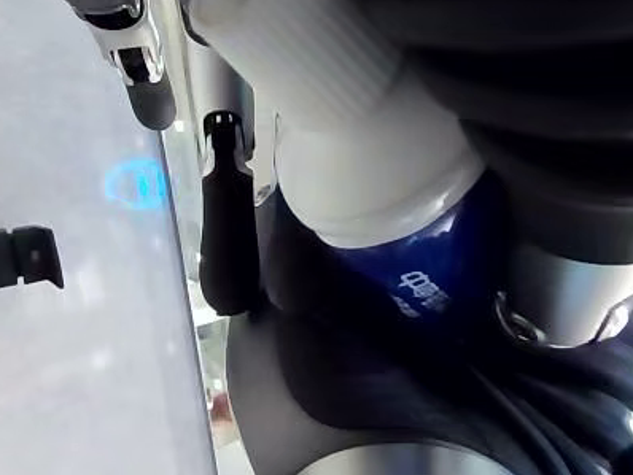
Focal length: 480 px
Input: Tell me how far into the scene the surface at [279, 96] sits, measured from the camera. Use a full sentence.
Output: The distance between the camera and the surface at [279, 96] comes out to 71 mm.
Input: How far away from the viewer does the surface at [320, 461] sit? Use a full sentence.
Output: Measured from the camera, the surface at [320, 461] is 80 mm away.
Input: Looking at this photo, what's the depth of the surface at [299, 377]? Use a full sentence.
Output: Relative to the camera, the surface at [299, 377] sits at a depth of 89 mm.
Input: For this image, determine the depth of the surface at [465, 80]. Use a full sentence.
Output: Along the camera's viewing axis, the surface at [465, 80] is 59 mm out.
Input: Can you tell how far the surface at [239, 366] is from the camera? Use a full sentence.
Output: The estimated depth of the surface at [239, 366] from the camera is 98 mm.
Input: Has the surface at [126, 335] got more than 400 mm of space between it and the camera? (Y/N)
Output: Y
Input: Depth of the surface at [571, 189] from the viewer? Use a full sentence.
Output: The surface at [571, 189] lies at roughly 62 mm from the camera.
